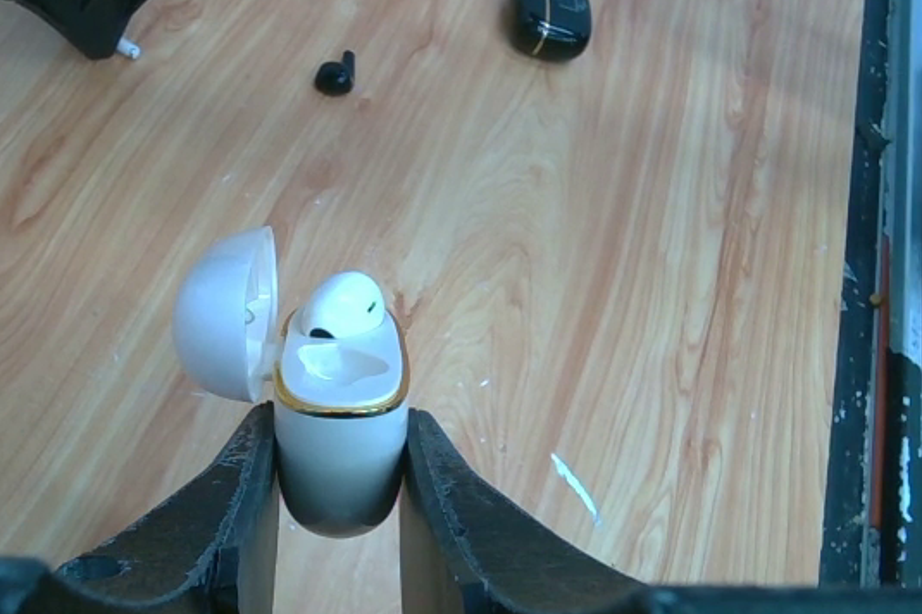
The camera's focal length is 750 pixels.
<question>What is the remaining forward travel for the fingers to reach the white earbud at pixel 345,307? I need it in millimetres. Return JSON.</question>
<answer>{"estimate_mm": 10}</answer>
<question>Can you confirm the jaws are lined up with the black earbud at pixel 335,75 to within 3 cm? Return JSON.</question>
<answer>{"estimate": false}</answer>
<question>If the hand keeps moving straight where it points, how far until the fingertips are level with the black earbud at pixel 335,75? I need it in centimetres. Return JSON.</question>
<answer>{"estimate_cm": 23.5}</answer>
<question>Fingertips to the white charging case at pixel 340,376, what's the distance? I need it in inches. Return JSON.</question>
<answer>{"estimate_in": 1.3}</answer>
